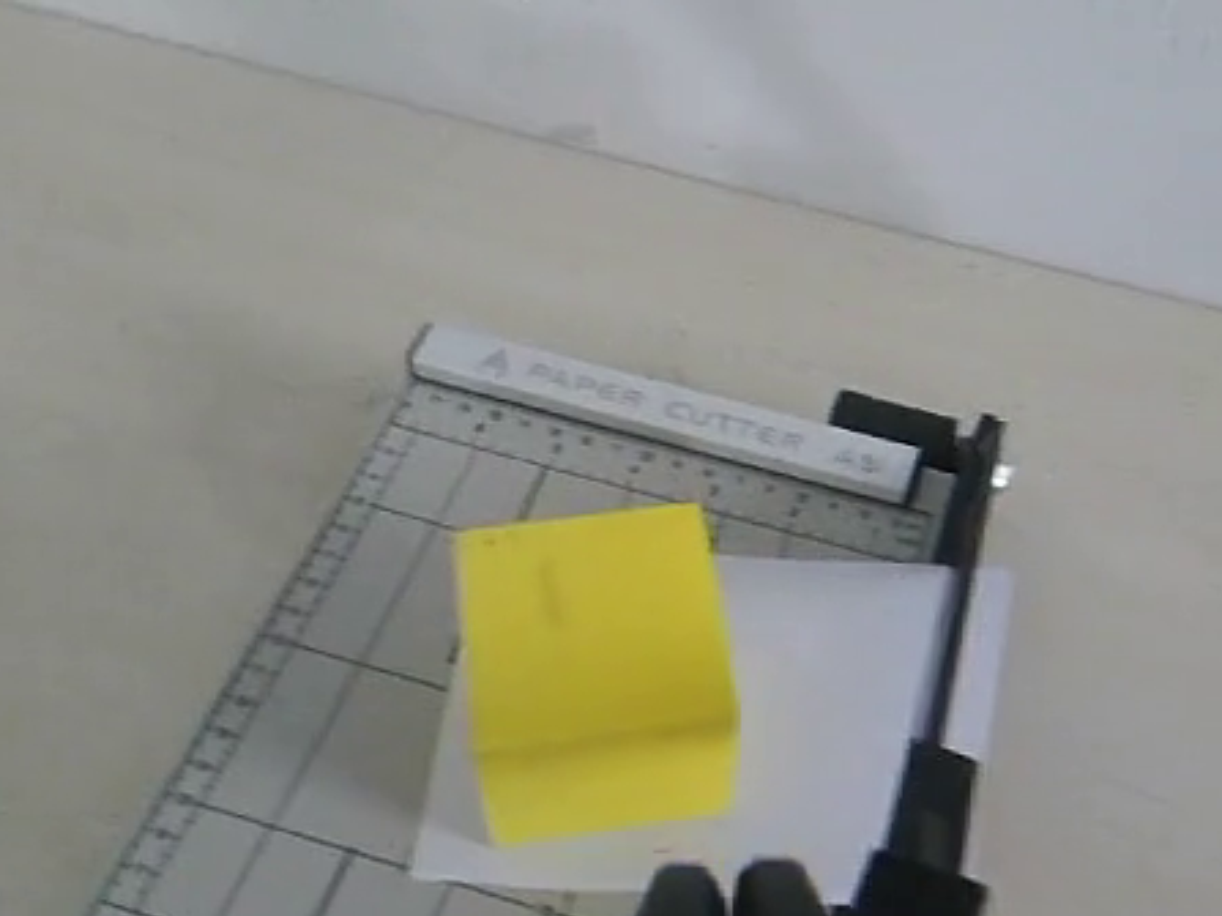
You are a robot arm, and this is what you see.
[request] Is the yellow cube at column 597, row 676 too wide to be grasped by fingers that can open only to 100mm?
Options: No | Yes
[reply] No
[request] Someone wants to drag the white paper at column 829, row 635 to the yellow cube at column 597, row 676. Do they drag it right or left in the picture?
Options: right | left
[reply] left
